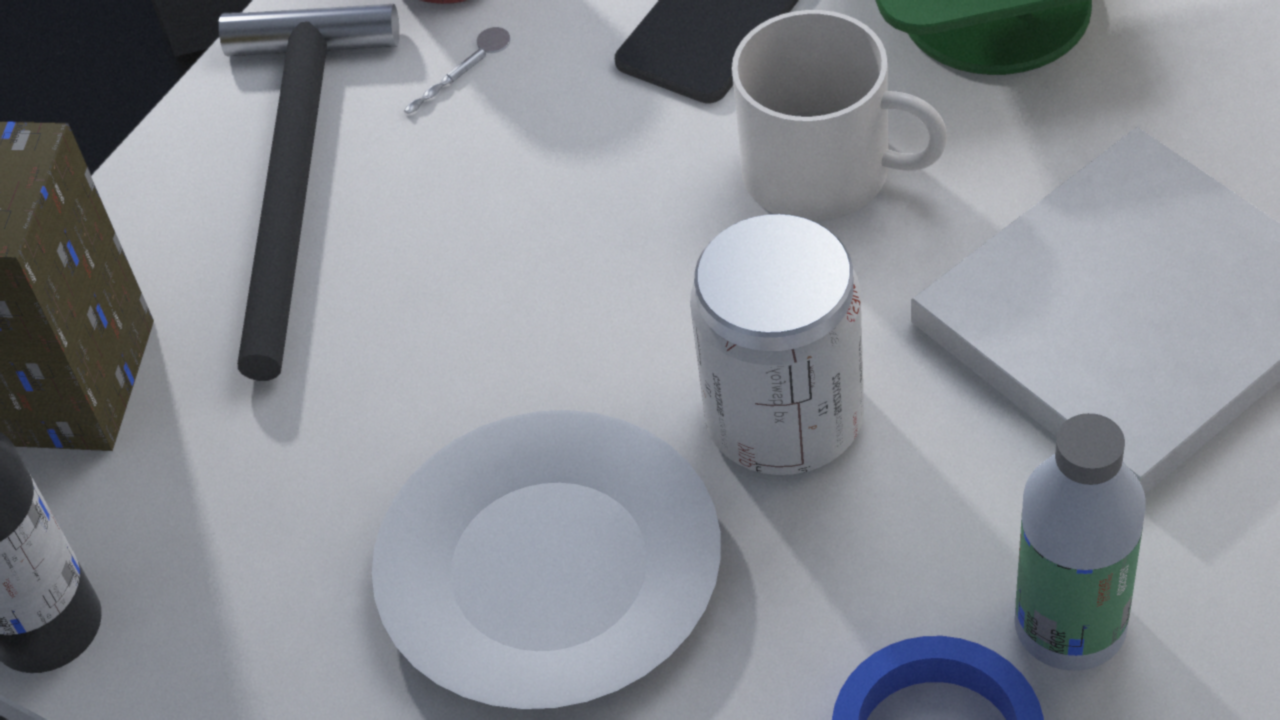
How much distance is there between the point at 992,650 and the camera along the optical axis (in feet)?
3.56

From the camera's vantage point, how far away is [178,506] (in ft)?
3.98

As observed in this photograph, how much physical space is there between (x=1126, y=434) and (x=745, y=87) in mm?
304

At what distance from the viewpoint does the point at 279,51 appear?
141.0 centimetres

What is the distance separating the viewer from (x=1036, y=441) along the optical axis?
1185mm

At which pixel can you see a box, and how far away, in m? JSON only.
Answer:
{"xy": [62, 298], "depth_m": 1.164}

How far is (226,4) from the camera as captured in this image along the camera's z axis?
2.69 meters

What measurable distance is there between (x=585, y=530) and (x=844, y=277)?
0.20m

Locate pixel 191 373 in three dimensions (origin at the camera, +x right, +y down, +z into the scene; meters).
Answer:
(-0.255, 0.008, 1.269)

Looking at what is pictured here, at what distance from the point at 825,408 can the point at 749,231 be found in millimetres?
99

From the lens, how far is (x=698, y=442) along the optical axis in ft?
3.96

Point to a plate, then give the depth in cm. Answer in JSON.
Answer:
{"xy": [546, 559], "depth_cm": 116.5}

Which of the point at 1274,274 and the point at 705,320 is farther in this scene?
the point at 1274,274

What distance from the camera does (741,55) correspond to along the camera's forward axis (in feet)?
4.15

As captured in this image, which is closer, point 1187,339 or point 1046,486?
point 1046,486

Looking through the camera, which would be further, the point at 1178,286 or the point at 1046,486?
the point at 1178,286

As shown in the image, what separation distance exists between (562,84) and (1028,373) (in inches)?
14.42

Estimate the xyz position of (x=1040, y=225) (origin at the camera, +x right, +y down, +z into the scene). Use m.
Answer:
(0.224, -0.075, 1.246)

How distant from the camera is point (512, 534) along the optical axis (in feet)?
3.86
